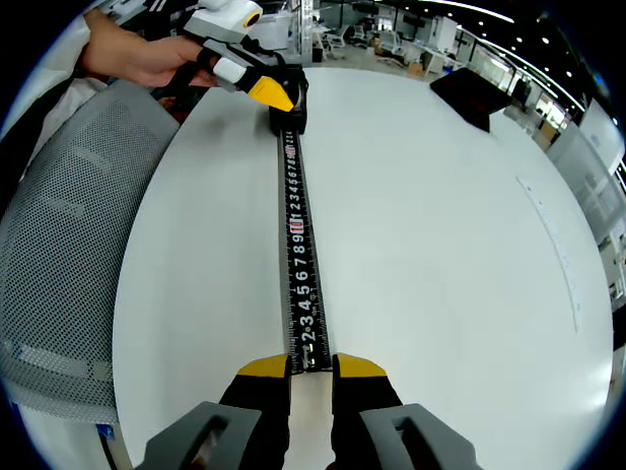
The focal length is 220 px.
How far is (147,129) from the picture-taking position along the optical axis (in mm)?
240

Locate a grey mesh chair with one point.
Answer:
(56,263)

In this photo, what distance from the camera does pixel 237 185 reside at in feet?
0.655

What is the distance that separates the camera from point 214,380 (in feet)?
0.364

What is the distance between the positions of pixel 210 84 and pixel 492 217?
0.406m

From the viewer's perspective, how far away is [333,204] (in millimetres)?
189

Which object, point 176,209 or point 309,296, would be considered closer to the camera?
point 309,296

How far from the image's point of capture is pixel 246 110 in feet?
0.958

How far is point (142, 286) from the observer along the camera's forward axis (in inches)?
5.54

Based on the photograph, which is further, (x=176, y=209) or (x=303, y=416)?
(x=176, y=209)

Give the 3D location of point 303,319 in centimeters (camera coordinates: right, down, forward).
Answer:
(-0.6, 5.2, 12.6)

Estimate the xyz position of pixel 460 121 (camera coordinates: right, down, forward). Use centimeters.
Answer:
(30.6, -24.4, 32.6)

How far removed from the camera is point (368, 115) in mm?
284

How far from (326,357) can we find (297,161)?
17.8cm

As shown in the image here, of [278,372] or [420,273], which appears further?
[420,273]

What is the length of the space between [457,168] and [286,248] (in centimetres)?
24.9

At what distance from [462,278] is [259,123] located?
11.96 inches

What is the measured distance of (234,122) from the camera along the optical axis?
271mm
